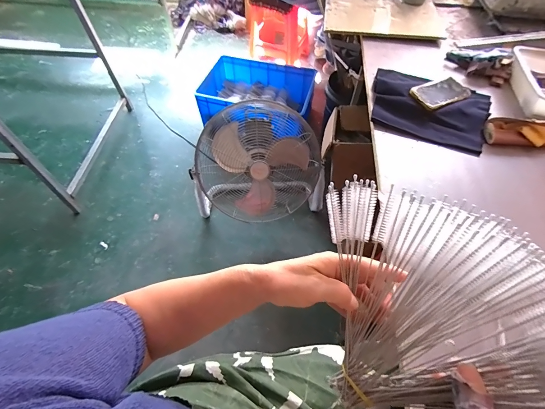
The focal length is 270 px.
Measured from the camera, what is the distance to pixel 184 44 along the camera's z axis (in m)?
1.809

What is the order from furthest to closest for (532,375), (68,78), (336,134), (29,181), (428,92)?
(68,78)
(29,181)
(336,134)
(428,92)
(532,375)

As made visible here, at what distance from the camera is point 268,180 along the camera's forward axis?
1123mm

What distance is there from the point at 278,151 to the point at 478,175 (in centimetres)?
64.2

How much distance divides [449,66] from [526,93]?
0.206 meters

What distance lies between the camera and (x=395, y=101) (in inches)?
26.87

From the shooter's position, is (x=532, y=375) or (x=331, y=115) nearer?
(x=532, y=375)

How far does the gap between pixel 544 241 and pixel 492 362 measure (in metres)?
0.435

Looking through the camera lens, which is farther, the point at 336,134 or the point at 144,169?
the point at 144,169

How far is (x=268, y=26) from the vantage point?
72.94 inches

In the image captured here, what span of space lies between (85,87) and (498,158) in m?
2.492

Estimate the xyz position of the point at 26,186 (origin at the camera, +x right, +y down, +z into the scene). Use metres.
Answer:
(-1.209, -0.090, 1.375)

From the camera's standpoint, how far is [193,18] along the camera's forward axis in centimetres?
190.0

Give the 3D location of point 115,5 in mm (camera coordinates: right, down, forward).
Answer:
(-1064, -1353, 1898)

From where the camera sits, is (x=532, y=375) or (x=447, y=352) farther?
(x=447, y=352)

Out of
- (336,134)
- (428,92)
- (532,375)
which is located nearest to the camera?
(532,375)

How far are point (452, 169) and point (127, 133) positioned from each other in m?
1.525

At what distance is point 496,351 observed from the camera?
0.225m

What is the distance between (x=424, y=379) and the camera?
25.9 centimetres

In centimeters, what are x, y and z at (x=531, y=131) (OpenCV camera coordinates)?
(58.1, -16.4, 60.8)

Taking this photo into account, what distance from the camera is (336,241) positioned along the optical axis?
0.268m

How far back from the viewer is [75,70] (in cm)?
194.5

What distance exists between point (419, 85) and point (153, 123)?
55.02 inches
